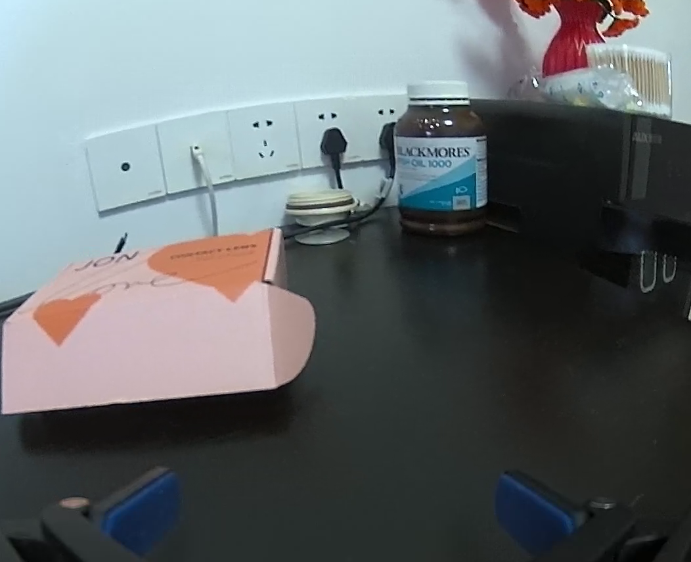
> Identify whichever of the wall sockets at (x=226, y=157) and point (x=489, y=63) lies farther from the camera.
point (x=489, y=63)
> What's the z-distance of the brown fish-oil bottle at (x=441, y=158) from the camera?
~475 millimeters
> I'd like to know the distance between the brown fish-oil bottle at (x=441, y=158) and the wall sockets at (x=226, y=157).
~257 millimeters
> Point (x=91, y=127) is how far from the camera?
~496 millimeters
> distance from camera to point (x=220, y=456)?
~217 millimeters
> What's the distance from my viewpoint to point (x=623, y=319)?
~318 millimeters
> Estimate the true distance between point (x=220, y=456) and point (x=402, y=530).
~97 millimeters
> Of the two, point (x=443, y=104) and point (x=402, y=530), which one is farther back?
point (x=443, y=104)
